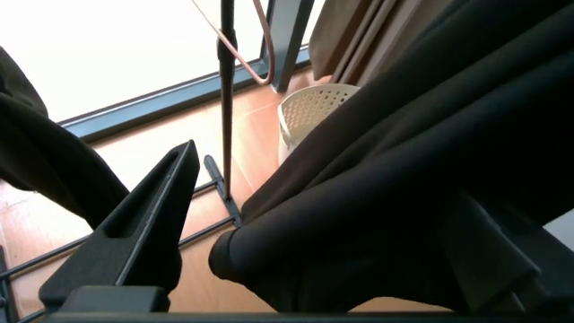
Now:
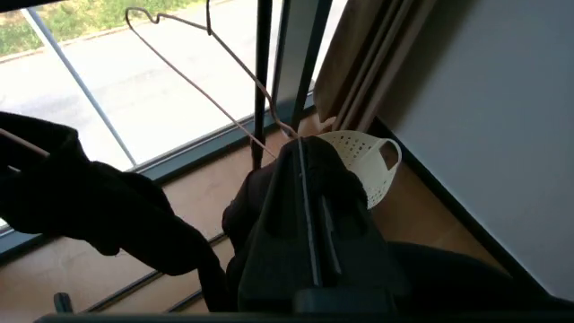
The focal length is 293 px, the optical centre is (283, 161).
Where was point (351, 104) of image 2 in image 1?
[349, 59]
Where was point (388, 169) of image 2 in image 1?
hidden
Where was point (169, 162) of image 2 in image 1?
[136, 106]
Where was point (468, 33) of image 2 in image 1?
out of view
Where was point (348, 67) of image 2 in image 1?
[351, 13]
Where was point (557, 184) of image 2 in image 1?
out of view
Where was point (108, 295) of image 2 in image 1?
[52, 250]
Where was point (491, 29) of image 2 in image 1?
out of view
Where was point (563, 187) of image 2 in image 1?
out of view
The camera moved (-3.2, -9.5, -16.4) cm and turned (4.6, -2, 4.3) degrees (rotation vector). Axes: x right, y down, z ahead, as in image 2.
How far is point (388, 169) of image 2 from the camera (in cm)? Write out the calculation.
Match in image 1: hidden, so can't triangulate
Depth ≈ 145.8 cm
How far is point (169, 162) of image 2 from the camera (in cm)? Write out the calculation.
Match in image 1: (136, 106)
Lens distortion: small
Without the rotation = (136, 106) rotated by (-4.6, 2, -4.3) degrees = (147, 141)
Disparity in x = 147 - 169 = -22 px
Pixels from centre = 147 - 283 = -136 px
Depth = (focal length * move right - pixels from centre * move ahead) / disparity = (293 * (-3.2) - (-136) * (-16.4)) / (-22) = (-937.6 - 2230.4) / (-22) = -3168 / (-22) = 144.0 cm
